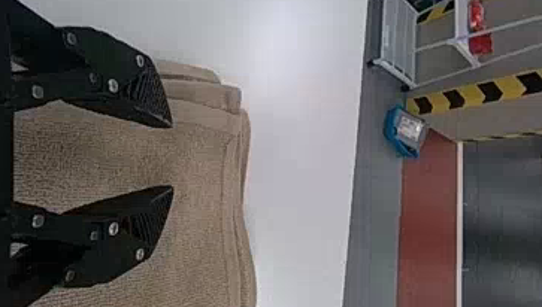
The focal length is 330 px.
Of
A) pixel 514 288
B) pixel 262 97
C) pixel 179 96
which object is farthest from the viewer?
pixel 514 288

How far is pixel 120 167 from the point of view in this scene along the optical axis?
236mm

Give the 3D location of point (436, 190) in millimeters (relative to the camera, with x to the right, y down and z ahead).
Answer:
(1191, 264, 2275)

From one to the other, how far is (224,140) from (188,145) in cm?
3.2

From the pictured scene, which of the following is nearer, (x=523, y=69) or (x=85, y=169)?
(x=85, y=169)

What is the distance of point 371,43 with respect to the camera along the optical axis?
6.280 ft

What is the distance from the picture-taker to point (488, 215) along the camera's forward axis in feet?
9.43

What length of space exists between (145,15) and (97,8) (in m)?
0.04

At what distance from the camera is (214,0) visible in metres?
0.31

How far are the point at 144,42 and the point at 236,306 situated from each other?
9.13 inches

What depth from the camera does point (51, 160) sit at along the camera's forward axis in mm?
210

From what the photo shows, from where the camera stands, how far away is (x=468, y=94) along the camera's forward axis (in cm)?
180.3

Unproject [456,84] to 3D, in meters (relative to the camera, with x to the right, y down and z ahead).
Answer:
(1.078, -0.404, 1.837)

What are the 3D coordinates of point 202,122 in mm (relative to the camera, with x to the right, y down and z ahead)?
(-57, -25, 273)

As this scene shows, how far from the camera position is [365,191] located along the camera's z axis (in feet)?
5.75

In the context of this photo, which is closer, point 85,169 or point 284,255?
point 85,169

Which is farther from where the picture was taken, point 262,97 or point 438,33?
point 438,33

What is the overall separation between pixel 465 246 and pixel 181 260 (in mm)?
2828

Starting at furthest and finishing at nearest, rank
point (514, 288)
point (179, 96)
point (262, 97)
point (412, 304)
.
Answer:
point (514, 288)
point (412, 304)
point (262, 97)
point (179, 96)

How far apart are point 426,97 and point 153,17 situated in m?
2.03

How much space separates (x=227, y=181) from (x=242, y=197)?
0.03 metres

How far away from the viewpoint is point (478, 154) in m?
2.84

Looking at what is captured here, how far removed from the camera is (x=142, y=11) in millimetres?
265
